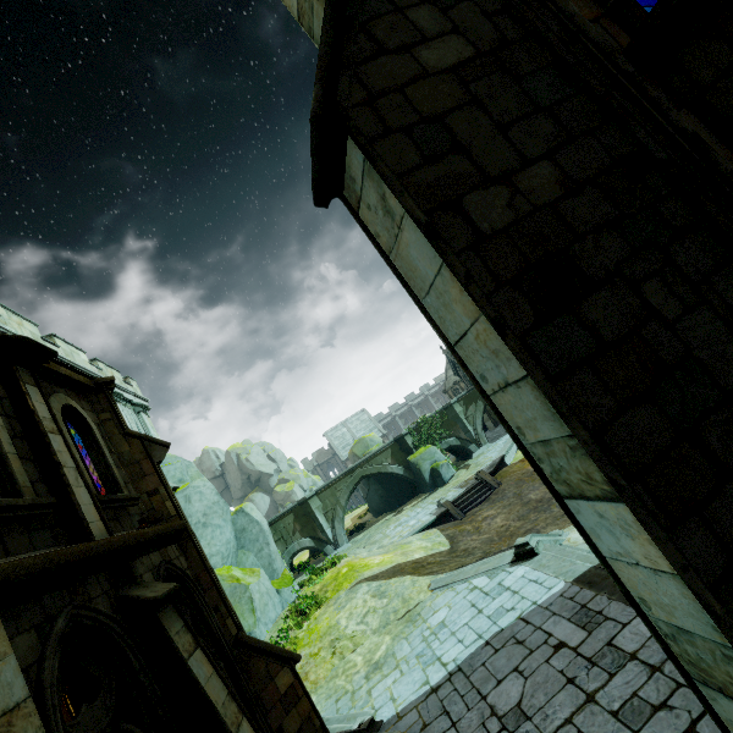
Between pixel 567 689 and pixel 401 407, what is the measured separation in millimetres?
65606

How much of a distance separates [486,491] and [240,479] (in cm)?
4851

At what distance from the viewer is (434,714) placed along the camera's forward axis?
24.9 feet

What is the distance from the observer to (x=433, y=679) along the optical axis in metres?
8.60

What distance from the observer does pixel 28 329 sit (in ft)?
51.8

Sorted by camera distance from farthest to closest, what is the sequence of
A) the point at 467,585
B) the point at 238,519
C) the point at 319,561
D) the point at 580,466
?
the point at 319,561, the point at 238,519, the point at 467,585, the point at 580,466

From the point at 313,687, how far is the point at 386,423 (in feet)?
194

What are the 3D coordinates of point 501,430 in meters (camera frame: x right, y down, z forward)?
(13.02, 6.22, 37.66)

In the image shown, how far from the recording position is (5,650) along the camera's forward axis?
9.63 feet

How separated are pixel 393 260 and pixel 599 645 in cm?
755

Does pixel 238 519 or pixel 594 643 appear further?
pixel 238 519

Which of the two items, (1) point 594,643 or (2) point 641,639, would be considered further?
(1) point 594,643

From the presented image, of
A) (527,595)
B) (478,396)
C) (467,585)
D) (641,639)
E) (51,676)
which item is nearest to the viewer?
(51,676)

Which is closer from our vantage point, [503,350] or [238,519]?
[503,350]

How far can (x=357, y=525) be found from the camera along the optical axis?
34159 millimetres

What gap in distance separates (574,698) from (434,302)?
6801 millimetres

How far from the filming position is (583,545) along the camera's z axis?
1133 centimetres

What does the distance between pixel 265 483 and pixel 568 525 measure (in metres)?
54.4

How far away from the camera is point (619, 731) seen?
5208mm

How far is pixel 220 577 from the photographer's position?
673 inches

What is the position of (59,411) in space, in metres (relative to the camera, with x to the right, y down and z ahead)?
(-5.23, 0.77, 6.60)

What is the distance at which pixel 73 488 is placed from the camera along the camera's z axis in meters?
5.44

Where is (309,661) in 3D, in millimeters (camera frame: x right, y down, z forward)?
(-1876, 9788, 12745)
